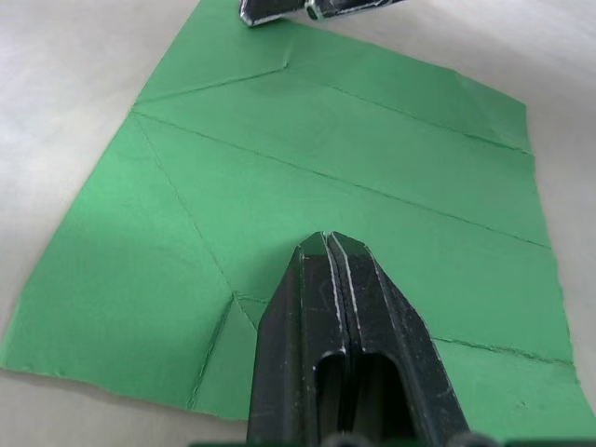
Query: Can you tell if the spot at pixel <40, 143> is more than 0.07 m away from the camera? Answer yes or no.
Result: Yes
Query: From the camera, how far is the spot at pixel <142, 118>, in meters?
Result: Roughly 0.111 m
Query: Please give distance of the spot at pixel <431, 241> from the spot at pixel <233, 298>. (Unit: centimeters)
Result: Roughly 6.2 cm
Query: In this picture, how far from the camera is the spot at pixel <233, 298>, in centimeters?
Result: Roughly 9.1 cm
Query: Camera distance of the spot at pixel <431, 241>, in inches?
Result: Roughly 4.4 in
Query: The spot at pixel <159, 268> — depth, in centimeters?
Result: Roughly 9.1 cm
